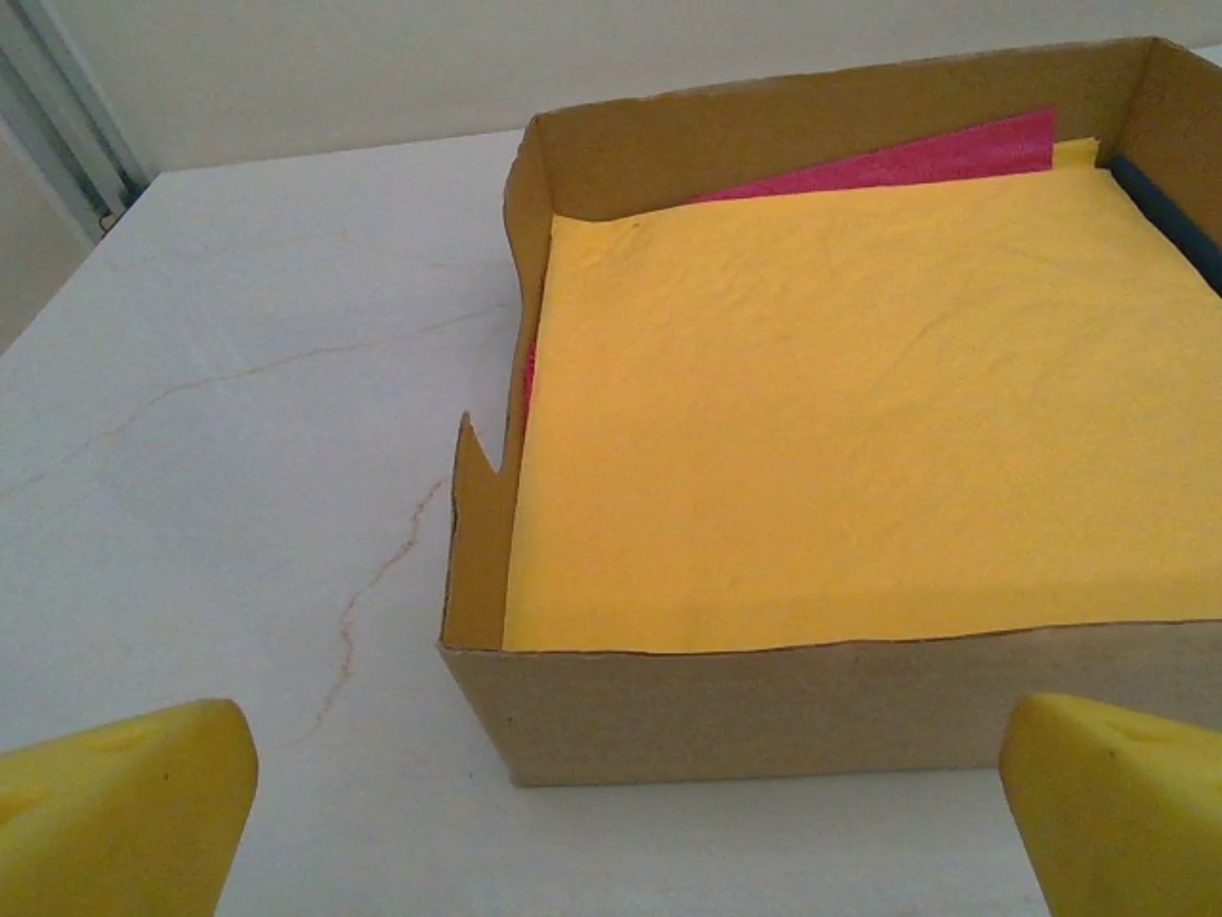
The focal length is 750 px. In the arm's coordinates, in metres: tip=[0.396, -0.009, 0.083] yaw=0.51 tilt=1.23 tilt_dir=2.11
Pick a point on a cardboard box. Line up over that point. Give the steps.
Cardboard box: at (569, 717)
Spot straight below the gripper: (660, 894)
Gap right in the image: about -0.013 m
Gap up in the image: about 0.018 m
Image right, in the arm's axes = (cos(yaw), sin(yaw)) = (cos(0.51), sin(0.51)) = (0.873, 0.488)
Image up, in the arm's axes = (-sin(yaw), cos(yaw)) = (-0.488, 0.873)
Move = gap right * image right + gap up * image up = -0.013 * (0.873, 0.488) + 0.018 * (-0.488, 0.873) = (-0.020, 0.009) m
New position = tip + move = (0.396, -0.009) + (-0.020, 0.009) = (0.376, 0.000) m
Distance to move = sqrt((-0.020)^2 + 0.009^2) = 0.022 m
Lined up already (within 0.02 m)? 0.022 >= 0.02, so no
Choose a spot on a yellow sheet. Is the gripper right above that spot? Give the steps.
Yellow sheet: at (881, 411)
Spot straight below the gripper: (660, 894)
Gap right in the image: about 0.065 m
Gap up in the image: about 0.110 m
Image right, in the arm's axes = (cos(yaw), sin(yaw)) = (cos(0.51), sin(0.51)) = (0.873, 0.488)
Image up, in the arm's axes = (-sin(yaw), cos(yaw)) = (-0.488, 0.873)
Move = gap right * image right + gap up * image up = 0.065 * (0.873, 0.488) + 0.110 * (-0.488, 0.873) = (0.003, 0.128) m
New position = tip + move = (0.396, -0.009) + (0.003, 0.128) = (0.399, 0.119) m
Distance to move = sqrt(0.003^2 + 0.128^2) = 0.128 m
Lined up (within 0.02 m)? 0.128 >= 0.02, so no
